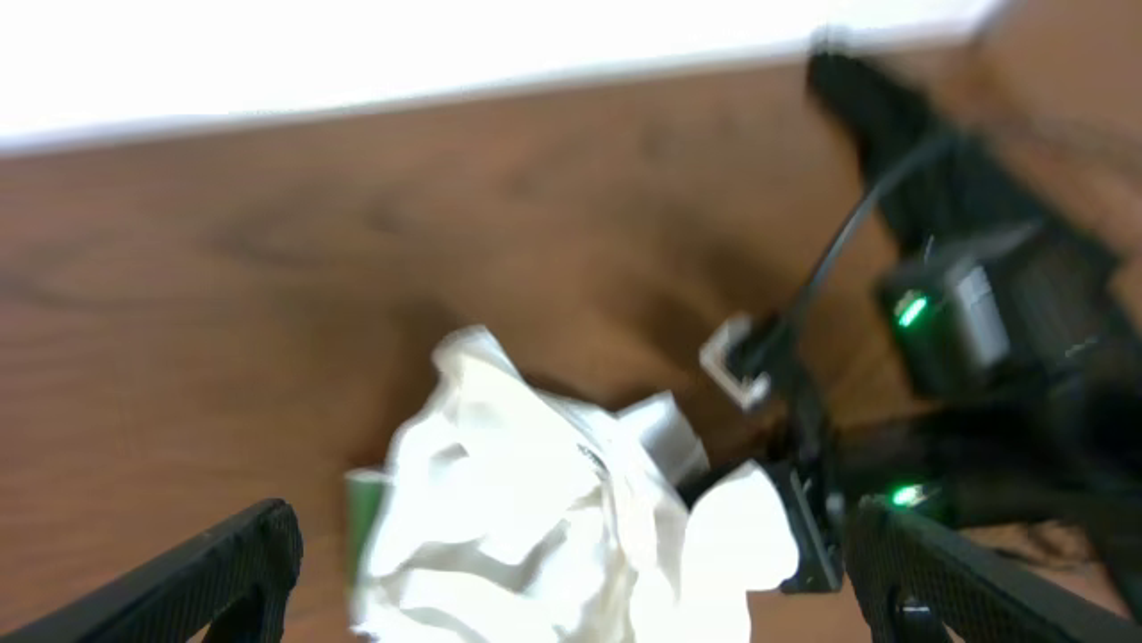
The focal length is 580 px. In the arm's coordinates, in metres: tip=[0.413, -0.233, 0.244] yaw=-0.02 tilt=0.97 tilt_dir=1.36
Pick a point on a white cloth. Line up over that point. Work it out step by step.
White cloth: pixel (537, 545)
Where the gripper would land: (442, 595)
Gap right in the picture ≈ 0.047 m
Gap up in the picture ≈ 0.025 m
Picture right, in the arm's axes = (cos(yaw), sin(yaw)) = (cos(-0.02), sin(-0.02)) = (1.000, -0.020)
Picture up, in the arm's axes = (-sin(yaw), cos(yaw)) = (0.020, 1.000)
Move = gap right * picture right + gap up * picture up = 0.047 * (1.000, -0.020) + 0.025 * (0.020, 1.000) = (0.048, 0.024) m
New position = tip + move = (0.413, -0.233) + (0.048, 0.024) = (0.461, -0.209) m
Distance to move = sqrt(0.048^2 + 0.024^2) = 0.054 m
Lined up before moving (within 0.02 m)? 0.054 >= 0.02, so no
